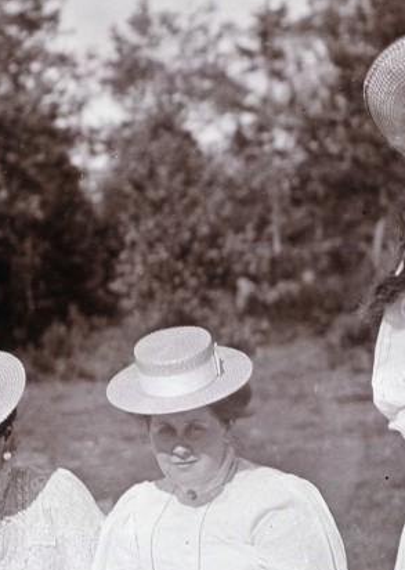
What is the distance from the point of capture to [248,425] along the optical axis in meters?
7.03

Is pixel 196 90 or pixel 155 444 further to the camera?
pixel 196 90

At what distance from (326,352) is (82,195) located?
1.33m

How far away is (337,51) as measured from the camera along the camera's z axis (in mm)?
7025

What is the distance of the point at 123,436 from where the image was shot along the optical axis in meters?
6.80

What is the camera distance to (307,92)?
7.05 metres

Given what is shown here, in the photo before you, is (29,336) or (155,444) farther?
(29,336)

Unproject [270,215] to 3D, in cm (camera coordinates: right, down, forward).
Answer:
(32, -32, 716)

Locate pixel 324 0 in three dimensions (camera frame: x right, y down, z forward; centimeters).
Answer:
(54, -126, 694)

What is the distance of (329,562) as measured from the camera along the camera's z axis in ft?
11.5

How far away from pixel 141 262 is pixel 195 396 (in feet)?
11.8

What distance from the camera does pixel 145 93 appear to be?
684 centimetres

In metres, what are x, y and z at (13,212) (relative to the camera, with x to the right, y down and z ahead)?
(-0.86, -0.33, 6.98)

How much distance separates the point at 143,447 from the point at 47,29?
1.85 meters

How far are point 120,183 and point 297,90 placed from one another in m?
0.91

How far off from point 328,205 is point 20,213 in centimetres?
144

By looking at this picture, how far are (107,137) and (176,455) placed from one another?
3588 millimetres

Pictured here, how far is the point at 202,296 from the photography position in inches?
280

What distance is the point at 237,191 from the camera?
281 inches

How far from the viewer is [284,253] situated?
23.7 ft
